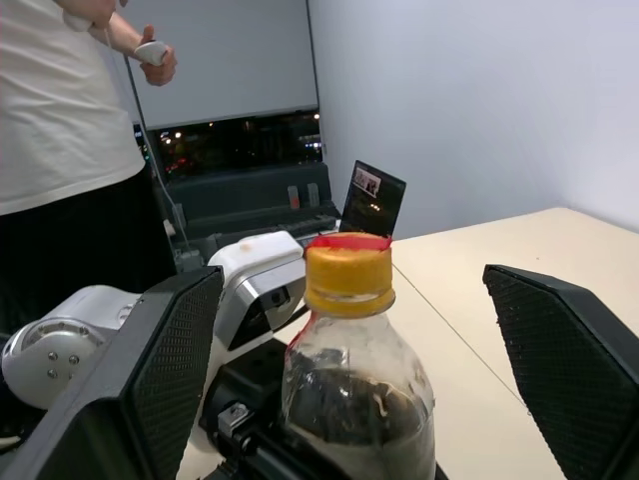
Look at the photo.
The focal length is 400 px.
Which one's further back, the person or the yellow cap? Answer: the person
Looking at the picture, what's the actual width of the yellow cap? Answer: about 2.4 cm
